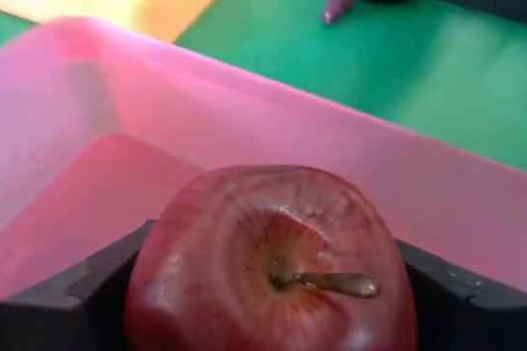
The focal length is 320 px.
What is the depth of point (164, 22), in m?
0.237
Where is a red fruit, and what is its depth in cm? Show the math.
Location: (260, 224)
Opposite edges: (138, 258), (400, 258)
Size in the image = 400 - 138 = 262 px
Real size ≈ 5.9 cm
Distance from the camera = focal length * real size / size in the image = 320 * 5.9 / 262 = 7.2 cm
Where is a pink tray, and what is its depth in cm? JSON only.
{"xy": [62, 136], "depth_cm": 16.8}
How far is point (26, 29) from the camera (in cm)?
26.0
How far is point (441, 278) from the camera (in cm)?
6.6
